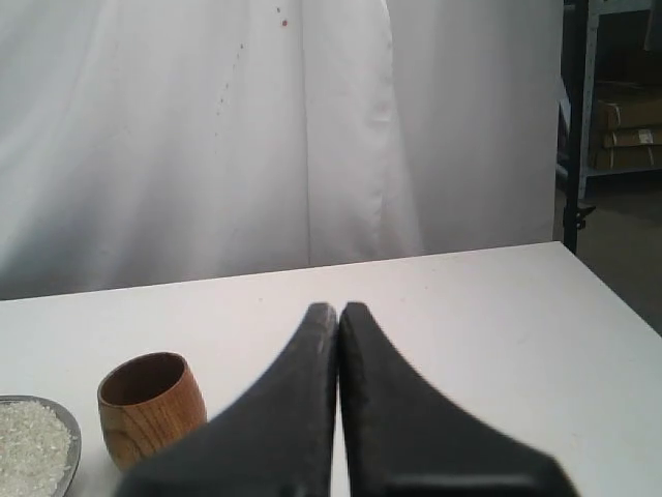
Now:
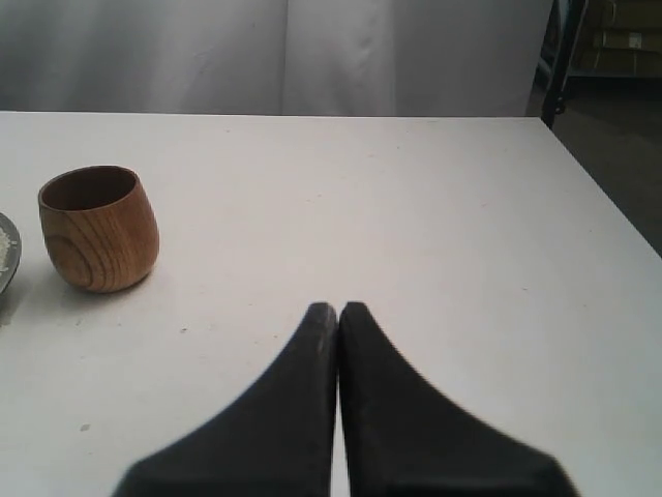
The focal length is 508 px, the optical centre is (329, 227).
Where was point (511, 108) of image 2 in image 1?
[530, 229]
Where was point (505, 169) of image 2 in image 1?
[532, 297]
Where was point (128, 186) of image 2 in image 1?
[178, 373]
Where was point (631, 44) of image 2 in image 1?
[642, 140]
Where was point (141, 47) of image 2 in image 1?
[181, 221]
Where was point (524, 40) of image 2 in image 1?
[528, 169]
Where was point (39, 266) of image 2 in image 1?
[96, 456]
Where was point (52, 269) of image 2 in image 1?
[108, 459]
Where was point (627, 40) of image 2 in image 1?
[637, 138]
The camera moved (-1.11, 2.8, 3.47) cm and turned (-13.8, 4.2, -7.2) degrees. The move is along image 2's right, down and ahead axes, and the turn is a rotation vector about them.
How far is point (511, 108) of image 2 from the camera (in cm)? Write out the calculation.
In image 1: (530, 229)
Lens distortion: small
Corrected for the turn = (530, 229) rotated by (13.8, -4.2, 7.2) degrees = (498, 129)
Disparity in y = 129 - 108 = 21 px
Pixels from centre = 129 - 227 = -98 px
Depth = (focal length * move down - pixels from centre * move ahead) / disparity = (508 * 2.8 - (-98) * 3.47) / 21 = (1422.4 - (-340.06)) / 21 = 1762.46 / 21 = 83.9 cm
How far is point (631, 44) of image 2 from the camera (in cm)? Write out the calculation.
In image 1: (642, 140)
Lens distortion: small
Corrected for the turn = (642, 140) rotated by (13.8, -4.2, 7.2) degrees = (626, 53)
Disparity in y = 53 - 44 = 9 px, too small to triangulate
Estimated depth ≈ 268.8 cm
